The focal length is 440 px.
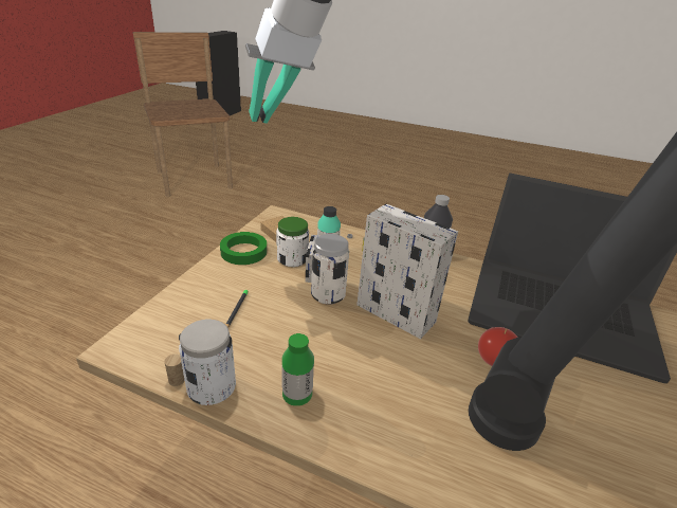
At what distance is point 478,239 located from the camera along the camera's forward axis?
2.506m

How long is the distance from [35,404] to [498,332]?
145.8 centimetres

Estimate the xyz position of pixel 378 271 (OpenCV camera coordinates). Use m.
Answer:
(0.075, 0.033, 0.841)

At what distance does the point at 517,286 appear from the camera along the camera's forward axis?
0.991 m

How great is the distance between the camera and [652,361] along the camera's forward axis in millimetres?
819

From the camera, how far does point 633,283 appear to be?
48.5cm

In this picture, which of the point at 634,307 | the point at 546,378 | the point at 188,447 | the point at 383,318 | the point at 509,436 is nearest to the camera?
the point at 546,378

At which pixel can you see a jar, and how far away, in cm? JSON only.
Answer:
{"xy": [329, 269], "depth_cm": 85.9}

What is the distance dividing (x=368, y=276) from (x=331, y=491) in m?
0.746

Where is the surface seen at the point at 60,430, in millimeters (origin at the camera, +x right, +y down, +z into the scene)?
(-851, 540, 1361)

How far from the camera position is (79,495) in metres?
1.203

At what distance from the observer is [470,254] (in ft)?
7.767

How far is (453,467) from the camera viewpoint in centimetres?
63.1

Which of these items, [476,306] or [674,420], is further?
[476,306]

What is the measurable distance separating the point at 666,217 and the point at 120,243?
2294mm

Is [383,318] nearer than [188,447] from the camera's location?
Yes

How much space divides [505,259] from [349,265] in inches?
14.48

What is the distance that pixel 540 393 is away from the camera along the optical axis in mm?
591
